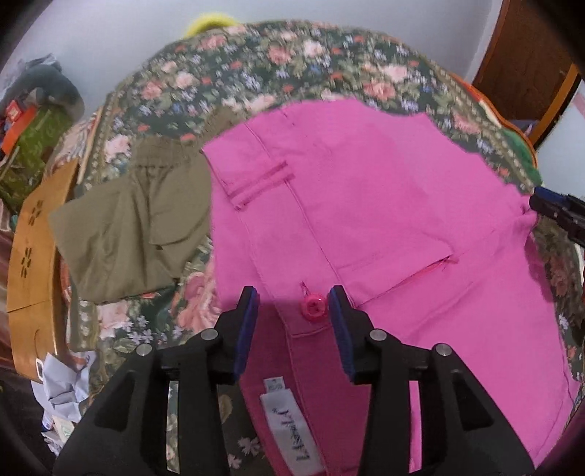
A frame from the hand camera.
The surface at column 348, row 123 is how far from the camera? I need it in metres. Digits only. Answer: 0.182
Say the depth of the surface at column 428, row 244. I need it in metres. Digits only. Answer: 0.143
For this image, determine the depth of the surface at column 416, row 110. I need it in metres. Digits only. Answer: 0.273
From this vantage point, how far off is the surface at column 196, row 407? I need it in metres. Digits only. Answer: 0.044
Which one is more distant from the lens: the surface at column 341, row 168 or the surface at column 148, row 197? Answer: surface at column 148, row 197
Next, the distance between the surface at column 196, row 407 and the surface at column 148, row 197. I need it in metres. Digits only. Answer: 0.272
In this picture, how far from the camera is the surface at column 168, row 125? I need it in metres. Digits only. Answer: 0.302
